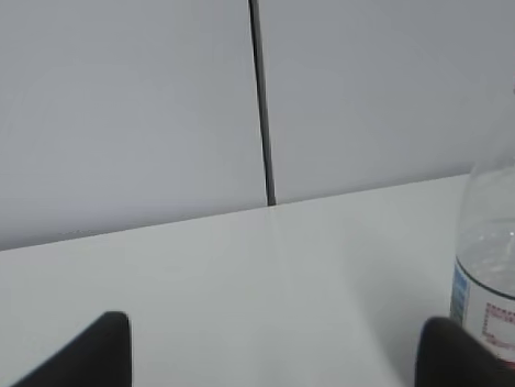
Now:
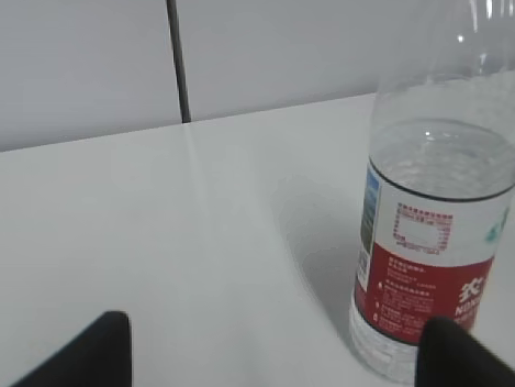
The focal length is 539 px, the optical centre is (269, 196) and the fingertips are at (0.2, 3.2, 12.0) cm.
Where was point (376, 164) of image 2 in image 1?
[463, 264]
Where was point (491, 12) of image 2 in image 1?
out of view
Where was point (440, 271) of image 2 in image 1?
out of view
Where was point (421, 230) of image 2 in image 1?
[509, 329]
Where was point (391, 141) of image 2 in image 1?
[478, 244]
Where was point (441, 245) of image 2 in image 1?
out of view
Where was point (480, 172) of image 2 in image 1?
out of view
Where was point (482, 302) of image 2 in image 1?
out of view
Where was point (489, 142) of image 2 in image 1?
out of view
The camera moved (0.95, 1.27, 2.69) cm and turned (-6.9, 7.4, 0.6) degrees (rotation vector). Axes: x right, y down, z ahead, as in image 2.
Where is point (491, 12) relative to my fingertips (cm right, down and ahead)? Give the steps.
Same point in image 1: out of view, so can't triangulate
Depth by eye ≈ 18.4 cm
Right of the camera = (x - centre x) · depth / focal length = (491 - 269) · 18.4 / 539 = 7.6 cm
Down from the camera = (y - centre y) · depth / focal length = (12 - 196) · 18.4 / 539 = -6.3 cm
From the fingertips = (right, down, depth) - fingertips = (7.6, -6.3, 18.4) - (0.2, 3.2, 12.0) = (7.4, -9.5, 6.4) cm
Between the fingers? no
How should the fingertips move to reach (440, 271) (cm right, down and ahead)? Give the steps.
Same point in image 1: out of view, so can't triangulate
Depth by eye ≈ 22.5 cm
Right of the camera = (x - centre x) · depth / focal length = (440 - 269) · 22.5 / 539 = 7.1 cm
Down from the camera = (y - centre y) · depth / focal length = (271 - 196) · 22.5 / 539 = 3.1 cm
From the fingertips = (right, down, depth) - fingertips = (7.1, 3.1, 22.5) - (0.2, 3.2, 12.0) = (6.9, -0.1, 10.5) cm
Between the fingers? no
